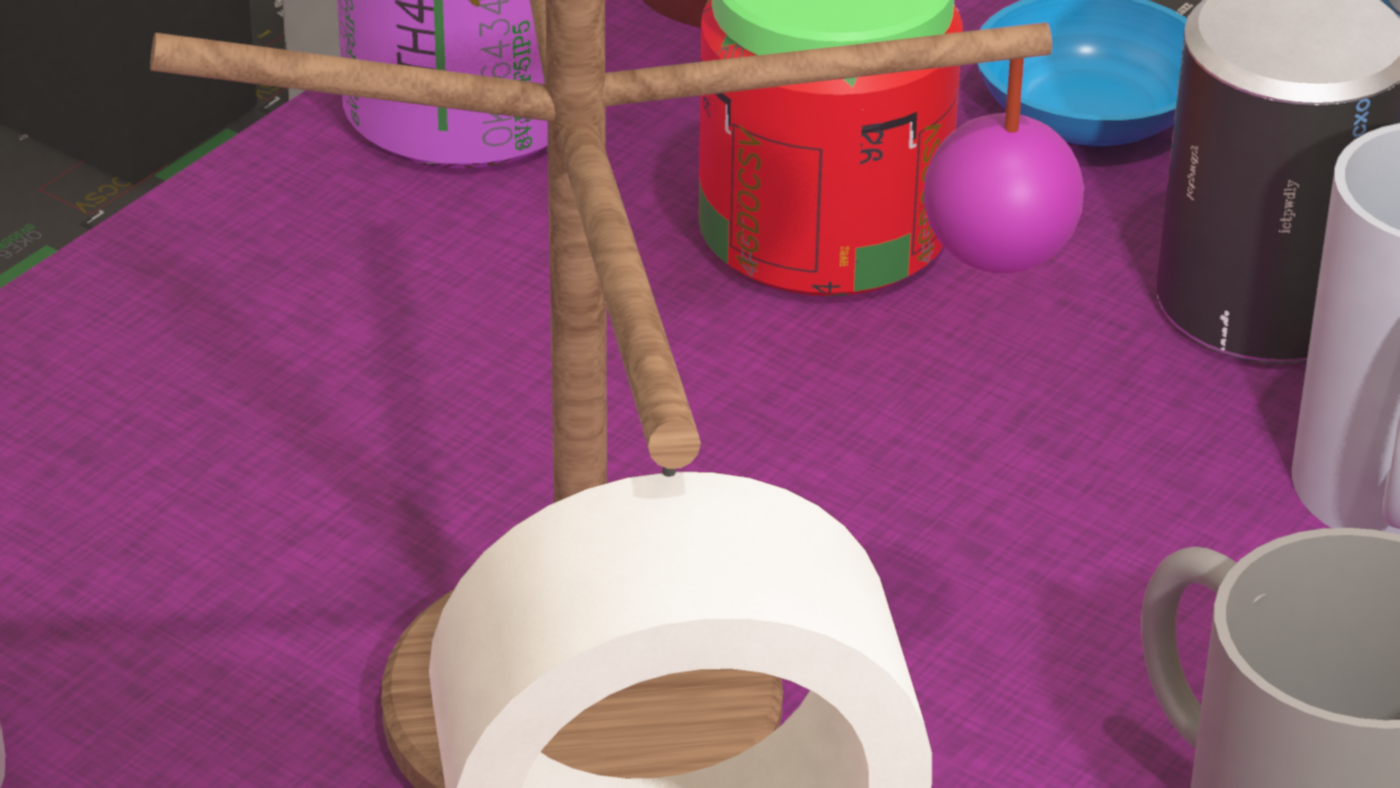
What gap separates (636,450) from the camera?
1159 mm

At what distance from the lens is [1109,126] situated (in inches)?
50.04

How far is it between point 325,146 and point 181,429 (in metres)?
0.168

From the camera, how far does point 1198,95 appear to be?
3.789 ft

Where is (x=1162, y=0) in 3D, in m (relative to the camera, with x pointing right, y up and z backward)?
(0.402, 0.342, -3.134)

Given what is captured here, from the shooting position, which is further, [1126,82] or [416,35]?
[1126,82]

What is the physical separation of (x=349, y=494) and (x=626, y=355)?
35.8 cm

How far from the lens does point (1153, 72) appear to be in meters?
1.327

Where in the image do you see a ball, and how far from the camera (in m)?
[1003,194], 0.946 m

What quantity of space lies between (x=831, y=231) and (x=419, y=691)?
0.245 m

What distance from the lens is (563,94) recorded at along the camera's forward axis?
3.018 ft

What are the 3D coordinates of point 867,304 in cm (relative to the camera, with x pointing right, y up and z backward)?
(5.7, 3.0, -122.3)

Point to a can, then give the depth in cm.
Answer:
(1266, 162), 114.8 cm

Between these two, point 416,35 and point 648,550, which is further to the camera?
point 416,35

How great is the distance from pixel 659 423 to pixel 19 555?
0.411 metres

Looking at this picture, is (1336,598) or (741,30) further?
(741,30)

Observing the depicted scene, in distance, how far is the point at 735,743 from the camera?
1.030 metres

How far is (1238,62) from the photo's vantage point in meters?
1.142

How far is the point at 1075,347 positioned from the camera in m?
1.205
